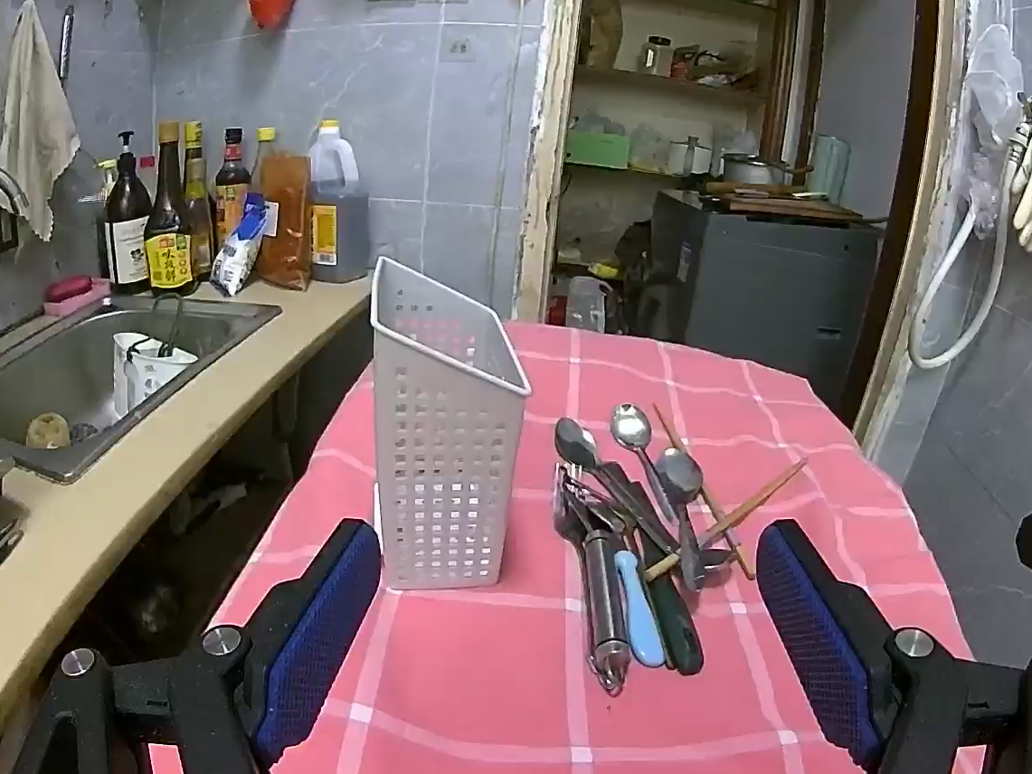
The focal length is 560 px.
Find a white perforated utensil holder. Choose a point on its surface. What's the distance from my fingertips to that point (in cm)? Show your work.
Where the fingertips would meet: at (562, 524), depth ≈ 13.1 cm
White perforated utensil holder: at (447, 455), depth ≈ 26.1 cm
Forward = object depth − fingertip depth = 26.1 − 13.1 = 13.0 cm
Right of the fingertips ≈ -5.6 cm
Down from the fingertips ≈ 0.2 cm
Distance = √(forward² + right² + down²) = √(13.0² + (-5.6)² + 0.2²) = 14.2 cm
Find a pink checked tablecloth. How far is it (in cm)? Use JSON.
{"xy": [523, 744], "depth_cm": 21.7}
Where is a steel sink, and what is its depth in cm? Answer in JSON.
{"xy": [99, 364], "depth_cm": 60.0}
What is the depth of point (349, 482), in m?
0.361
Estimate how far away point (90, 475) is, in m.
0.311
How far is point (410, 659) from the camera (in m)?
0.250
